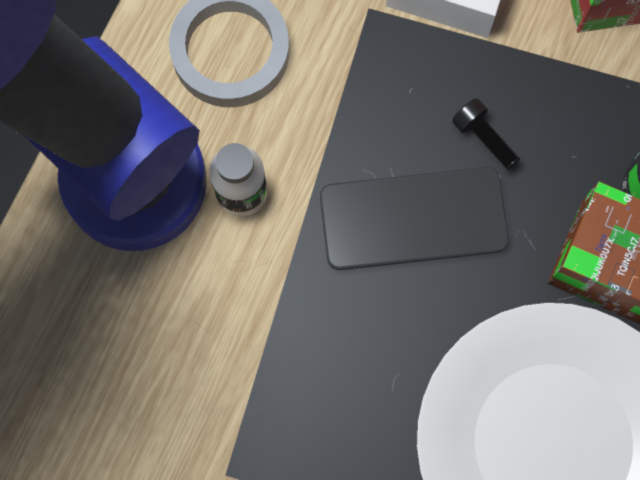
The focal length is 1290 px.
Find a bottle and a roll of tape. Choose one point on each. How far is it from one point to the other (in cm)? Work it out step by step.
Bottle: pixel (238, 179), depth: about 102.8 cm
Roll of tape: pixel (236, 89), depth: about 111.5 cm
Offset across the image: about 8.2 cm
Depth offset = 111.5 - 102.8 = 8.7 cm
Straight-line distance = sqrt(offset across the image^2 + depth offset^2) = sqrt(8.2^2 + 8.7^2) = 12.0 cm
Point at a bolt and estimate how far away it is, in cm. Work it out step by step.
Position in the image: (484, 131)
Opposite edges: (462, 108), (516, 162)
Apparent size = sqrt((516 - 462)^2 + (162 - 108)^2) = 76 px
Actual size: about 6.6 cm
Distance from the camera = focal length * actual size / apparent size = 1290 * 6.6 / 76 = 112.0 cm
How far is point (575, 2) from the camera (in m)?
1.140
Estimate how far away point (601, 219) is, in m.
1.039
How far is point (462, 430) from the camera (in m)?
1.065
